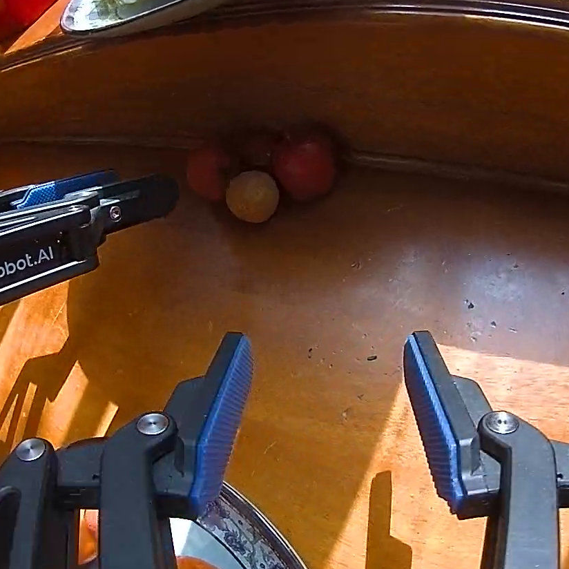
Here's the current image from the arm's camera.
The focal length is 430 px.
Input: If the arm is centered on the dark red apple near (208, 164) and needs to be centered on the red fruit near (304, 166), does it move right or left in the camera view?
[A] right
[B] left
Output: A
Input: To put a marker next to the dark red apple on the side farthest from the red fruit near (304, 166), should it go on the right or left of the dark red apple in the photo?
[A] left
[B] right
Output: A
